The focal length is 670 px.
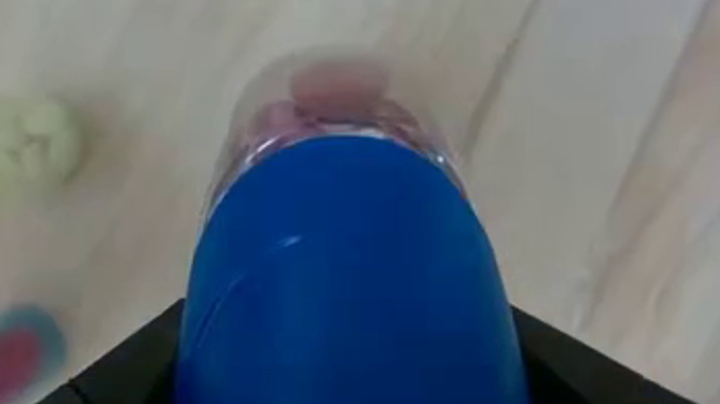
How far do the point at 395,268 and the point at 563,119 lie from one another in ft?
0.482

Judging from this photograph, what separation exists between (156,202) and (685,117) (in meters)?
0.154

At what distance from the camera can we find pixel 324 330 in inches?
2.81

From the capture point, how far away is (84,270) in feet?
0.544

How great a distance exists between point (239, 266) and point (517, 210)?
0.482ft

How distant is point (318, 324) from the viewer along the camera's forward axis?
7.2 cm

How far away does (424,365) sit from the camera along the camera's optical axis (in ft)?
0.232

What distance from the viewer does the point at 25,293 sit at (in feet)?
0.546

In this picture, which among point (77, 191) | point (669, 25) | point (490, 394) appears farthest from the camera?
point (669, 25)

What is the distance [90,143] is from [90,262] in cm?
3.0

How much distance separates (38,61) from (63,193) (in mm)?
34

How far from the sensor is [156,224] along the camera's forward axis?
0.540 feet

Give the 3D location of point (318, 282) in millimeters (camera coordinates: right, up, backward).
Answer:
(-5, -9, -75)

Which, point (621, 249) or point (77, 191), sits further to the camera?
point (621, 249)

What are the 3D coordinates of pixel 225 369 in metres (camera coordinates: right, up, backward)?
(-0.015, -0.018, -0.072)

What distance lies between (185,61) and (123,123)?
0.022 metres

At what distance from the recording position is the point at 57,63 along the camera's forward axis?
0.520 feet

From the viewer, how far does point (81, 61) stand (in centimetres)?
15.9

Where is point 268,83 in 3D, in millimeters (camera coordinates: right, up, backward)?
(-22, 28, -161)

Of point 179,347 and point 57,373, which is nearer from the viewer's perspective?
point 179,347

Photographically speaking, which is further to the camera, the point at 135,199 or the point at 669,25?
the point at 669,25

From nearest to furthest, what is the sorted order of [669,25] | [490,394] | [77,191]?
1. [490,394]
2. [77,191]
3. [669,25]

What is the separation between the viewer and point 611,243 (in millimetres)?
215
